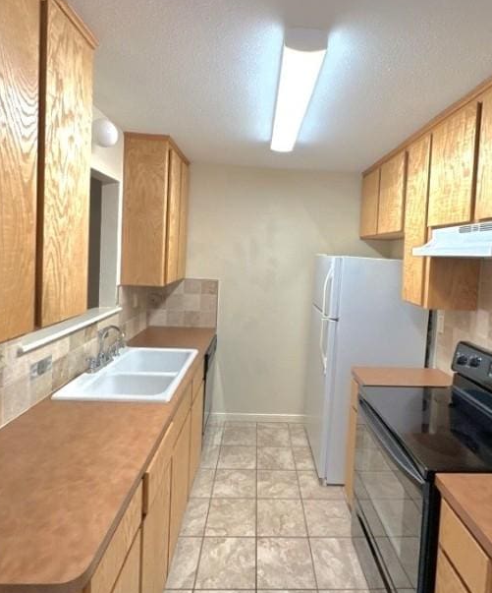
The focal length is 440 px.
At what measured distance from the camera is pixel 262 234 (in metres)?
3.92

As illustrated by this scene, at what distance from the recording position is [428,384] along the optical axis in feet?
7.72

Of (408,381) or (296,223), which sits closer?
(408,381)

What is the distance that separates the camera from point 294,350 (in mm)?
3969

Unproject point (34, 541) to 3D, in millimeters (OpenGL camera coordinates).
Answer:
(-481, -560, -1014)

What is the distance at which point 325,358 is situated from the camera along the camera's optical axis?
2.99 m

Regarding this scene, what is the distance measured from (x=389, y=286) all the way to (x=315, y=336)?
0.79m

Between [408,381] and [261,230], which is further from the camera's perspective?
[261,230]

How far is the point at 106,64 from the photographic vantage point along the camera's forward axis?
186cm

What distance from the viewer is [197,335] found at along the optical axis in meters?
3.53

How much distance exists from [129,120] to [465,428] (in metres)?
2.43

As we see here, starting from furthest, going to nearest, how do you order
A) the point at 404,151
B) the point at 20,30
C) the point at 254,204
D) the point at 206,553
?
the point at 254,204 > the point at 404,151 > the point at 206,553 > the point at 20,30

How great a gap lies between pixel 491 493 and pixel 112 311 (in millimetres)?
2271

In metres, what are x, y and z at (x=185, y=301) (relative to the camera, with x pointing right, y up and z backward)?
(-0.54, -0.05, -3.95)

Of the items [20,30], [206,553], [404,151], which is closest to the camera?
[20,30]

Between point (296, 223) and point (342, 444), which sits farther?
point (296, 223)

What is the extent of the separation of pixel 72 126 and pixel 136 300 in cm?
220

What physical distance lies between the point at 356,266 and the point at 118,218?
1622mm

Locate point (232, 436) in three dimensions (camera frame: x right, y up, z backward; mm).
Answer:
(-115, -1205, -3748)

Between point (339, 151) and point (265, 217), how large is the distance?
3.31 ft

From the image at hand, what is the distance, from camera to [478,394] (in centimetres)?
200

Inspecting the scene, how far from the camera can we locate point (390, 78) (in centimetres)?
179

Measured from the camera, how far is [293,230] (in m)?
3.91
